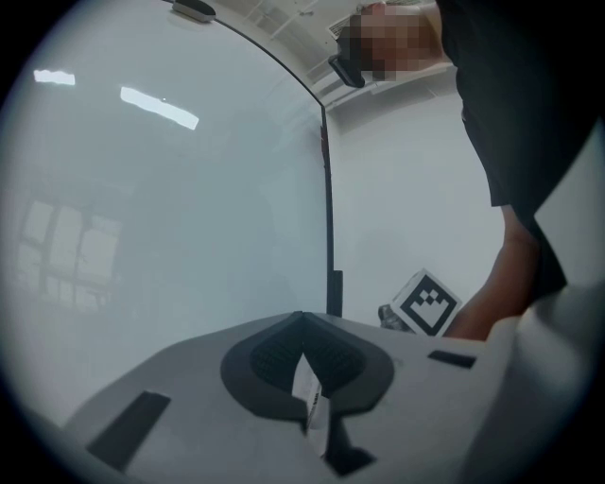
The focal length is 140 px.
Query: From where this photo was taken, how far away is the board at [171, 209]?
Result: About 9.8 cm from the camera.
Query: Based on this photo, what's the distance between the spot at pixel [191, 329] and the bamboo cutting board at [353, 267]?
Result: I don't see a bamboo cutting board.
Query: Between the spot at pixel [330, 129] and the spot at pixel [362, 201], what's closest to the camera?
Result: The spot at pixel [362, 201] is nearer the lens.
